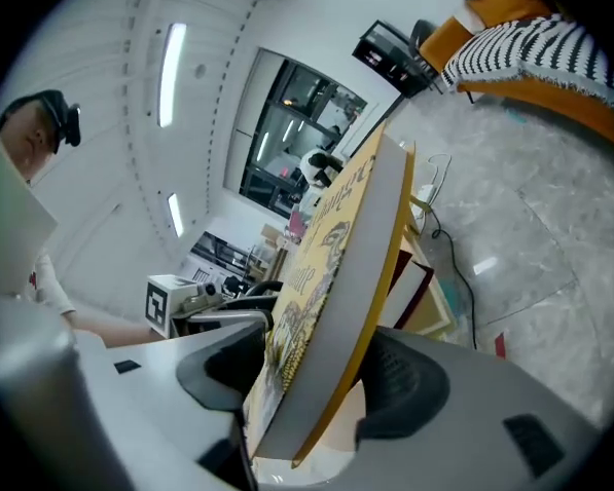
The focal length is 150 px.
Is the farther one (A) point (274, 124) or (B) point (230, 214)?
(B) point (230, 214)

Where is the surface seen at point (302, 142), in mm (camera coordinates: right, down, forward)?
(-100, -2227, 2969)

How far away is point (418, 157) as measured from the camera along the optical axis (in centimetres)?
95.9

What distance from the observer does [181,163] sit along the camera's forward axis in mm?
2262

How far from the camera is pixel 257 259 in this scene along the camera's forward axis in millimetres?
5205

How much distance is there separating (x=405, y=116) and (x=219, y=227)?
591.1 centimetres

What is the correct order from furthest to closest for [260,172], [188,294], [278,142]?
[260,172] > [278,142] > [188,294]

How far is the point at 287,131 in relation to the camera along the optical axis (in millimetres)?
2832

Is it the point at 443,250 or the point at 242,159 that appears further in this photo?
the point at 242,159

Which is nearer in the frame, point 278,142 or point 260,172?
point 278,142

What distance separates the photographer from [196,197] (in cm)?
344.4

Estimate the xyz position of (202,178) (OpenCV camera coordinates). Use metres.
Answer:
(-2.579, -1.658, 3.221)

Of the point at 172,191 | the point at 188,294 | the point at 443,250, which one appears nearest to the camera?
the point at 188,294

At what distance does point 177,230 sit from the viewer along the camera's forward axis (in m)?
2.71

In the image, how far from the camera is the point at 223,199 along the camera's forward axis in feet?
13.60

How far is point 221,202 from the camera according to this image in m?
4.25

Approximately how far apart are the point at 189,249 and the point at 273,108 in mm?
4021

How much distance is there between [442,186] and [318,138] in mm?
2922

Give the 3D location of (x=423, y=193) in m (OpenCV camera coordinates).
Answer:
(0.695, -0.317, 0.767)

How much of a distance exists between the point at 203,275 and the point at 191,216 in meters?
3.17

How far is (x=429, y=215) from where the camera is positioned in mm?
691

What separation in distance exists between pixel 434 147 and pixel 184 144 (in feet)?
11.54

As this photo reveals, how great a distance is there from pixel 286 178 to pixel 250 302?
4.00 metres
